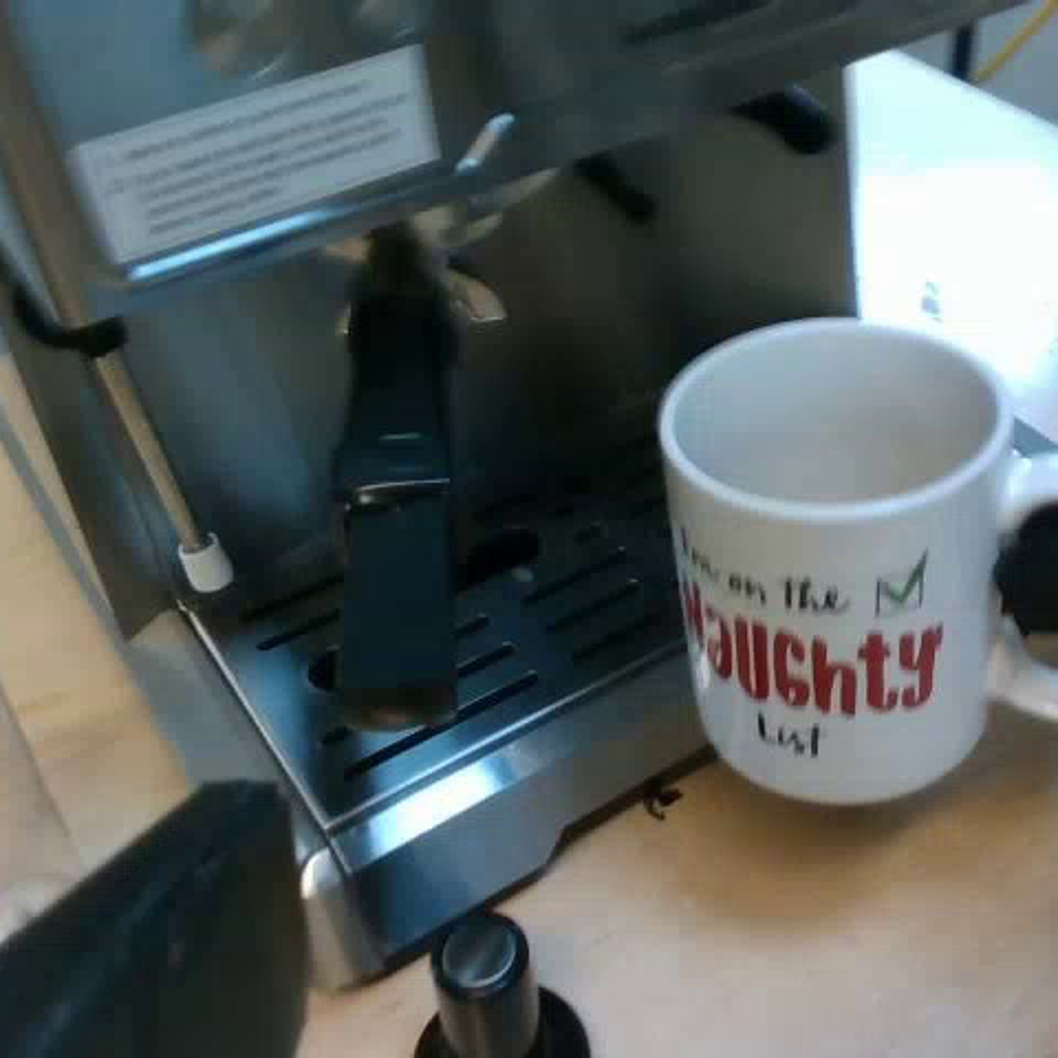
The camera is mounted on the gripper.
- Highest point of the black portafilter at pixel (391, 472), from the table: 0.197 meters
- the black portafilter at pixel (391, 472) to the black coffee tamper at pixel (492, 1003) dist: 0.140 meters
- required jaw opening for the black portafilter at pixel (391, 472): 0.021 meters
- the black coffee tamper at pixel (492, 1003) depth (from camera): 0.328 meters
